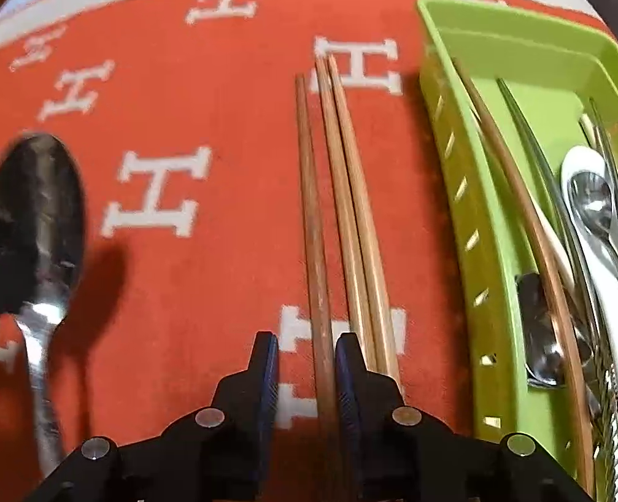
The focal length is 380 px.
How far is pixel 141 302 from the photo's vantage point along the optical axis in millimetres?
124

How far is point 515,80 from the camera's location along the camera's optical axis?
152 millimetres

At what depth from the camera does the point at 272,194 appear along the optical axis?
0.442 feet

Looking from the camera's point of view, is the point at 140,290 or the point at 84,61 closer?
the point at 140,290

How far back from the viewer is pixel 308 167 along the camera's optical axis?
13.8 centimetres

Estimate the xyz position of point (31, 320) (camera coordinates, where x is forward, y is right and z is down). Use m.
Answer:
(0.093, -0.086, 0.022)

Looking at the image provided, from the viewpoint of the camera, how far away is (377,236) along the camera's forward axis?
12.5cm

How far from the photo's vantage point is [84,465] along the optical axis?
56 millimetres

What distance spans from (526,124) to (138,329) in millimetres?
178

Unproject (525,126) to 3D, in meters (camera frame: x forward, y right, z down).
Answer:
(0.140, 0.095, -0.055)

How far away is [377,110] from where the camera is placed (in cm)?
14.6

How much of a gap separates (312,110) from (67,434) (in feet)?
0.527

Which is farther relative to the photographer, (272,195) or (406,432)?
(272,195)

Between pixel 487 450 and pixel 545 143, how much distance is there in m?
0.134

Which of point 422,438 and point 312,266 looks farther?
point 312,266

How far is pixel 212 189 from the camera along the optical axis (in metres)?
0.137

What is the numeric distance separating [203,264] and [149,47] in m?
0.138

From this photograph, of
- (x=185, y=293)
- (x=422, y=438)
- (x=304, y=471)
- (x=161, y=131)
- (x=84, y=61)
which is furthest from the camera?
(x=84, y=61)

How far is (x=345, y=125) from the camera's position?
14.3 centimetres

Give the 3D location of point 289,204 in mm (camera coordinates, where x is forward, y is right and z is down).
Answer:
(133, -7, -16)

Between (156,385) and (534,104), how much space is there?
20.1 centimetres

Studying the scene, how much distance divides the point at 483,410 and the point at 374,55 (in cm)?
15.3

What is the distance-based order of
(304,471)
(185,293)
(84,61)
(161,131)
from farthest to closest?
(84,61) → (161,131) → (185,293) → (304,471)
